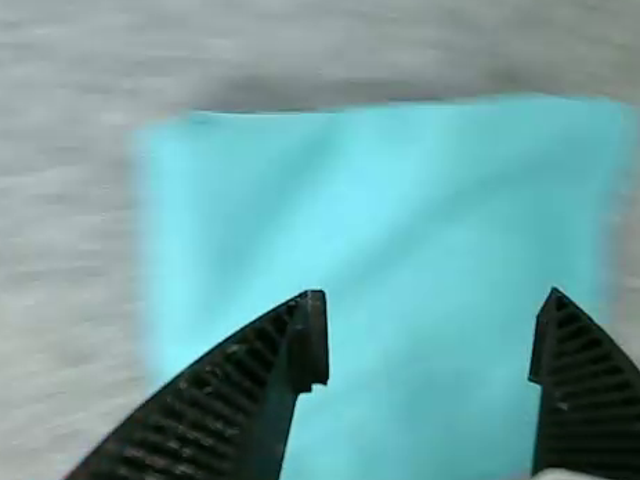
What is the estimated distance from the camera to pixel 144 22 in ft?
0.747

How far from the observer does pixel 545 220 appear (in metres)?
0.226

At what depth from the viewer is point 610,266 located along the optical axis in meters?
0.243

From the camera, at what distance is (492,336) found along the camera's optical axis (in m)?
0.233

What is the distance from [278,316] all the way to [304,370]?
1.2 cm

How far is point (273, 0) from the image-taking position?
8.87 inches

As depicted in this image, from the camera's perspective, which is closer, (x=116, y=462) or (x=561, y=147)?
(x=116, y=462)

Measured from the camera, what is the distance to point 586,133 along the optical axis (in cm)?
22.2

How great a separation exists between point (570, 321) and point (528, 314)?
12.2 cm

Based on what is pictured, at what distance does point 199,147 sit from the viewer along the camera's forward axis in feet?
0.708

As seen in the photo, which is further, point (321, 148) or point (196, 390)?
point (321, 148)

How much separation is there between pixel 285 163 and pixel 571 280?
11.6cm

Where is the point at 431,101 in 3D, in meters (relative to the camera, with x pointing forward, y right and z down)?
(0.232, 0.042, -0.052)

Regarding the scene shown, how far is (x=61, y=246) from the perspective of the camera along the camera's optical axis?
249mm

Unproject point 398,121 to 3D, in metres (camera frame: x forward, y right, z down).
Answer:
(0.214, 0.027, -0.041)

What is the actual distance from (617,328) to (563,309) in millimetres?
151

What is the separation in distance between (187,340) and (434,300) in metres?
0.092

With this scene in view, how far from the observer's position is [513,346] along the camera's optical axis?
23.5 cm

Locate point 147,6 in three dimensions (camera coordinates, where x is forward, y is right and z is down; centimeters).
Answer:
(22.6, -6.2, -8.4)

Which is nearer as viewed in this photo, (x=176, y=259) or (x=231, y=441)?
(x=231, y=441)

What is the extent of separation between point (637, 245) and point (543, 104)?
73 mm
